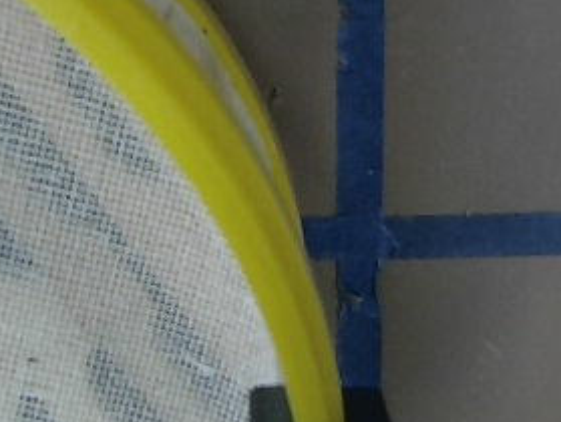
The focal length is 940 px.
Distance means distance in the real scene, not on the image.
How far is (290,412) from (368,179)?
0.06m

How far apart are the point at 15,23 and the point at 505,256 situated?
0.376 feet

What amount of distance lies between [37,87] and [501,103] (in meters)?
0.10

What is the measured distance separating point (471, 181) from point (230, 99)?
3.04 inches

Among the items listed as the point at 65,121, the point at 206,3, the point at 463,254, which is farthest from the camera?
the point at 463,254

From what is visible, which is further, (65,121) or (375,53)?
(375,53)

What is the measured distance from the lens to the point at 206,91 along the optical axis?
0.13 metres

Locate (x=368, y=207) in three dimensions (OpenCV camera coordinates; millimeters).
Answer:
(19, -1, 202)

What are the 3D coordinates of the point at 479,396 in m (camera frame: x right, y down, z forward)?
(0.045, 0.042, 0.219)

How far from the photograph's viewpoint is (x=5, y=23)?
156mm

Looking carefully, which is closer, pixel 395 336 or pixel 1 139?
pixel 1 139

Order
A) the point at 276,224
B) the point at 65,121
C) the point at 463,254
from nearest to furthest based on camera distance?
the point at 276,224
the point at 65,121
the point at 463,254

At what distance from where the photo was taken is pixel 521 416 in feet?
0.72

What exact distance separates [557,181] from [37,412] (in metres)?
0.12

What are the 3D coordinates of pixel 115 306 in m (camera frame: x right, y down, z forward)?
(-0.032, 0.018, 0.181)

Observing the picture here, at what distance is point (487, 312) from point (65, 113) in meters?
0.10

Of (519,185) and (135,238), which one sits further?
(519,185)

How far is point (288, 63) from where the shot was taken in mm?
191

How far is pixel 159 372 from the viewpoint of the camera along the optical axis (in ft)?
0.60

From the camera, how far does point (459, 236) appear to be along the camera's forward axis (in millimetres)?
205

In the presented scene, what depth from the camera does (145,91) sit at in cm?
12.5

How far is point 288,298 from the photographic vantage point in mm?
138

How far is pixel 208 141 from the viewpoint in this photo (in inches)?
5.03
